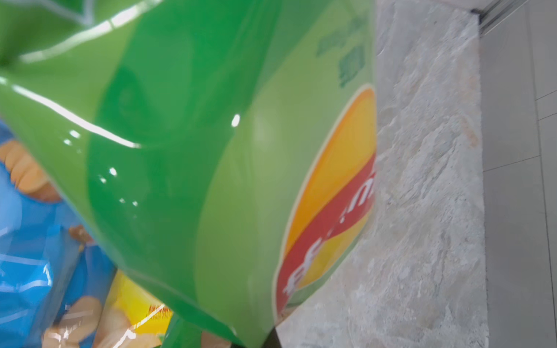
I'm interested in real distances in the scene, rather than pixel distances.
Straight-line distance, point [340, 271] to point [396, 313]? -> About 100mm
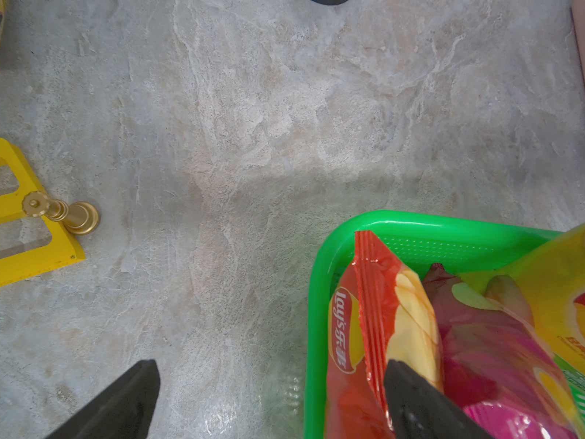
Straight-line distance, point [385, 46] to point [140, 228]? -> About 387mm
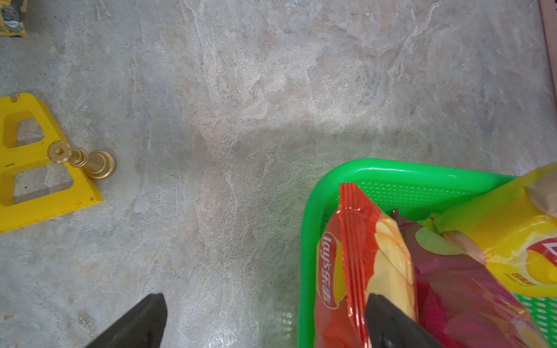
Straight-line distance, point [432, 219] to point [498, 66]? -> About 317mm
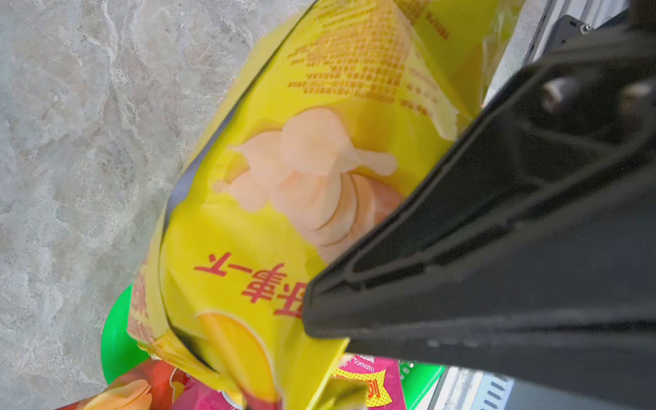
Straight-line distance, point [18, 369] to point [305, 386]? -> About 442mm
